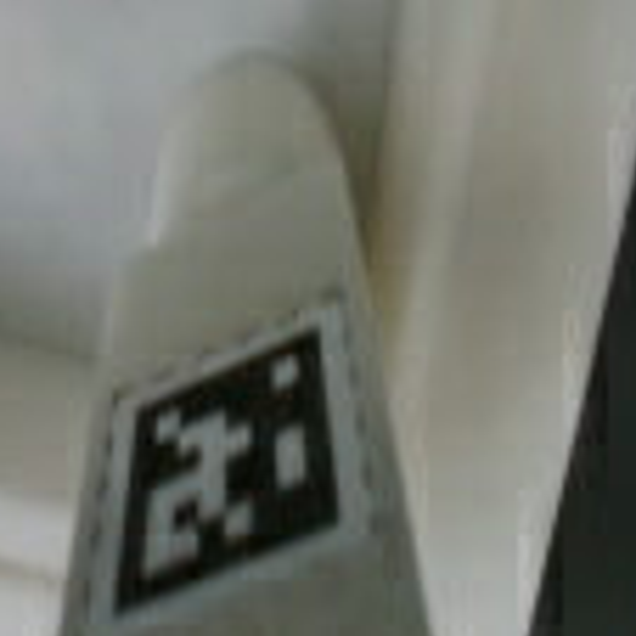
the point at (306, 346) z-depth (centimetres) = 9.3
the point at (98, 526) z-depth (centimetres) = 8.4
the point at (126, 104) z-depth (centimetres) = 14.1
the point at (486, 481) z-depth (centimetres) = 13.4
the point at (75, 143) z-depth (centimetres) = 14.2
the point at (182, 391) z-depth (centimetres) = 9.3
